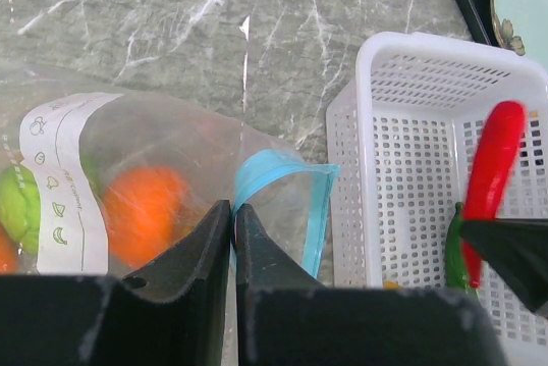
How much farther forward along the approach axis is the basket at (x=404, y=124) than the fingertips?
The gripper's remaining advance to be level with the basket at (x=404, y=124) is 24.7 centimetres.
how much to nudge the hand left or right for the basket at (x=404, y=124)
For the fingers to line up with the basket at (x=404, y=124), the hand should shift 18.1 centimetres right.
